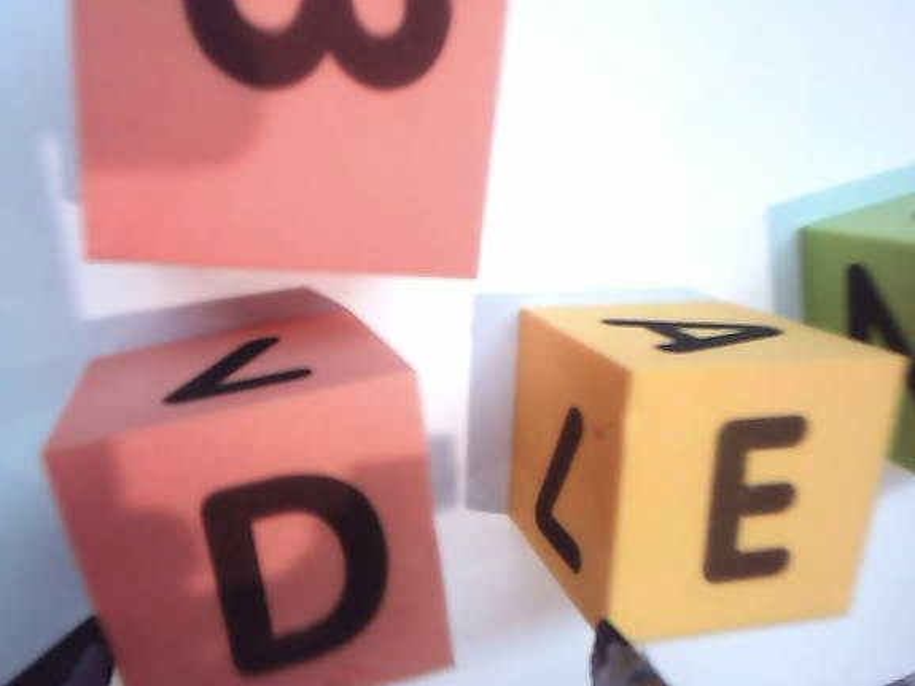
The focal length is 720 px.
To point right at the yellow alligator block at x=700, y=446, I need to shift 5.4cm to the right and 1.0cm up.
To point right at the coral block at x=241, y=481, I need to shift 1.6cm to the left and 1.5cm up.
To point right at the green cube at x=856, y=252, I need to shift 9.9cm to the right and 2.5cm up.
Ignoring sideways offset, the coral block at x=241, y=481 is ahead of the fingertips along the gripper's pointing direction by 1.5cm.
